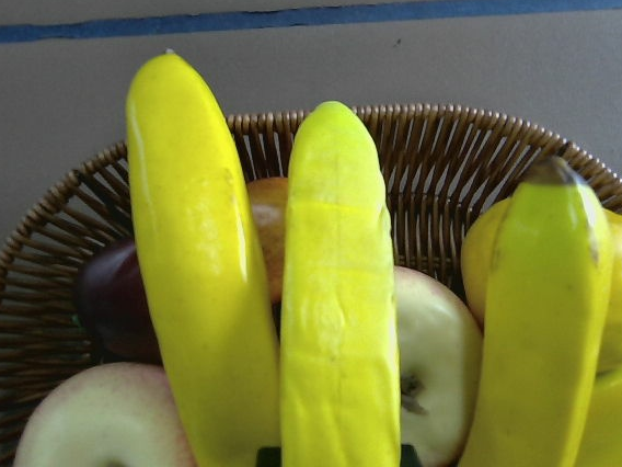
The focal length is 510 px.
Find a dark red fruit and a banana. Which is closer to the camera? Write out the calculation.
Dark red fruit: pixel (108, 288), depth: about 20.1 cm
Banana: pixel (198, 248), depth: about 15.4 cm
Comparison: 15.4 < 20.1
Closer to the camera: banana
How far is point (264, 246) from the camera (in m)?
0.186
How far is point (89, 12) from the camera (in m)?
0.275
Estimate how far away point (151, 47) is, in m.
0.272
